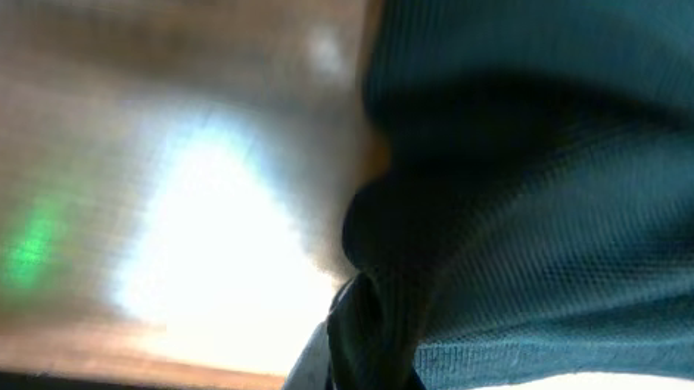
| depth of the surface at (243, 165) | 7.6 centimetres. |
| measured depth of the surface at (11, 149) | 7.1 centimetres. |
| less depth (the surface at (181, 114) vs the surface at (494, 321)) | The surface at (181, 114). |
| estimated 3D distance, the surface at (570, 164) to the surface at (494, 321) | 3.9 centimetres. |
